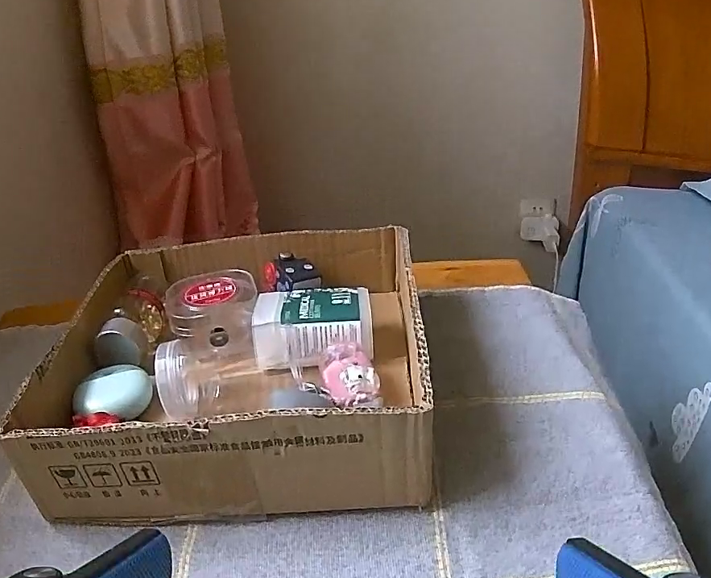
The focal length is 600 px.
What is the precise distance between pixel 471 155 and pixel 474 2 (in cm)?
34.5

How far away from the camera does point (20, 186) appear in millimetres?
727

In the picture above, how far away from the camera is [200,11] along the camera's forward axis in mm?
893

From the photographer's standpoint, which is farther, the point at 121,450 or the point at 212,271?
the point at 212,271

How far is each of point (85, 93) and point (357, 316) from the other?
2.594 feet

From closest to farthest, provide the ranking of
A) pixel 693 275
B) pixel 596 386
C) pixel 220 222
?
pixel 596 386 < pixel 693 275 < pixel 220 222

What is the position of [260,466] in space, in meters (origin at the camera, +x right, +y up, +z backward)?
(-0.051, -0.093, -0.307)

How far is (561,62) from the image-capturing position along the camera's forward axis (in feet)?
3.858

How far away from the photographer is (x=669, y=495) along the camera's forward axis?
0.729 m

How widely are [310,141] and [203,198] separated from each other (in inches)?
14.13

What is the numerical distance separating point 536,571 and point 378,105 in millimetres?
1093

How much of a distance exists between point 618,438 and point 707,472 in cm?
40.1

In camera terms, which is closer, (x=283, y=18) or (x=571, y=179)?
(x=283, y=18)

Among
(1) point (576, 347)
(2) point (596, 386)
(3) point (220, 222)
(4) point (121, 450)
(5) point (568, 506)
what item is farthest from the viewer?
(3) point (220, 222)

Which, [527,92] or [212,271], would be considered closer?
[212,271]

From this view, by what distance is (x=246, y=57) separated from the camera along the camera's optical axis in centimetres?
117.8

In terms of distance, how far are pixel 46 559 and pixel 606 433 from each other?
0.379 m

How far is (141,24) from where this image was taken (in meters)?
0.819

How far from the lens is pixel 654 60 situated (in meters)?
1.010

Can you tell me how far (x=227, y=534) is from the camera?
12.71 inches

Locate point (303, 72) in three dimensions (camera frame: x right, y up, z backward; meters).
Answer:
(-0.109, 0.456, -1.200)

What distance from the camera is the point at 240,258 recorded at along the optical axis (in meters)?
0.516

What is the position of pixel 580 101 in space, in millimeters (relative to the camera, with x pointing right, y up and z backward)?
(451, 401, -1133)
